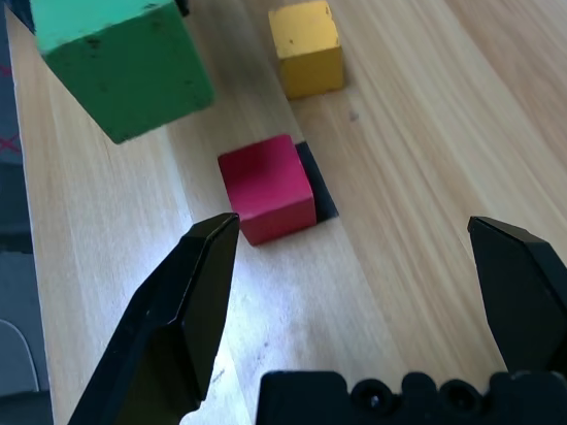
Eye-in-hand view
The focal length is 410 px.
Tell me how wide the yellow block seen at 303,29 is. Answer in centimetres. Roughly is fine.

Something like 4 cm.

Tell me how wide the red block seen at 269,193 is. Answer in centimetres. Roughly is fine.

Something like 4 cm.

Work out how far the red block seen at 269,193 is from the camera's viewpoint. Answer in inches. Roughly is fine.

The camera is 8 in from the red block seen at 269,193.

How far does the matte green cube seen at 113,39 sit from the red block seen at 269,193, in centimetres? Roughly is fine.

Best guess: 10 cm.

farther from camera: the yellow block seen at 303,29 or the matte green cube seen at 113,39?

I'd go with the yellow block.

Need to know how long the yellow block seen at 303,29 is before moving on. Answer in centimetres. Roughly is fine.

5 cm, roughly.

